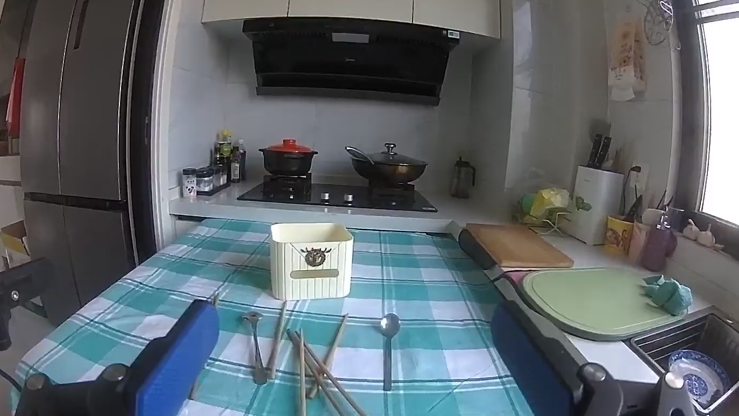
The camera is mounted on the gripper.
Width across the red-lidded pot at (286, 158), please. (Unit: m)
0.206m.
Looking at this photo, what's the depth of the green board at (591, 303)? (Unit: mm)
485mm.
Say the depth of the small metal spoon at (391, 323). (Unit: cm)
55.4cm.
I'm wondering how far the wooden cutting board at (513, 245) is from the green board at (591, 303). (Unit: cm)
32.6cm.
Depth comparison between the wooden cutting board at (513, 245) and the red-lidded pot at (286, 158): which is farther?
The red-lidded pot.
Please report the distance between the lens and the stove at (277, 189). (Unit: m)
1.345m.
